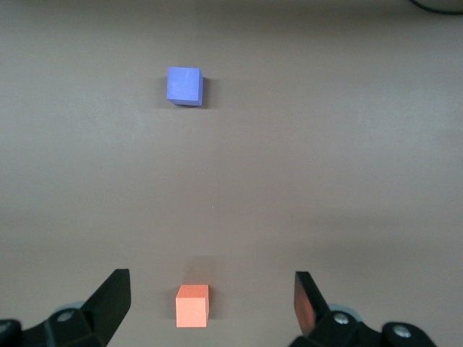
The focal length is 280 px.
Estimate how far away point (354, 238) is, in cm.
61.2
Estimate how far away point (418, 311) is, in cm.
62.6
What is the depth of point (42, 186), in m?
0.603
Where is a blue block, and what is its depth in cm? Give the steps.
Position in the image: (184, 79)
Edge pixels: (167, 85), (202, 87)
Span in pixels = √((202 - 167)² + (87 - 85)²) = 35 px
Actual span ≈ 6.5 cm
Distance from the camera = focal length × actual span / span in pixels = 280 × 6.5 / 35 = 52.0 cm
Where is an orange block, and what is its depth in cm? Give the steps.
Position in the image: (192, 300)
Edge pixels: (176, 306), (208, 306)
Span in pixels = 208 - 176 = 32 px
Actual span ≈ 6.6 cm
Distance from the camera = focal length × actual span / span in pixels = 280 × 6.6 / 32 = 57.8 cm
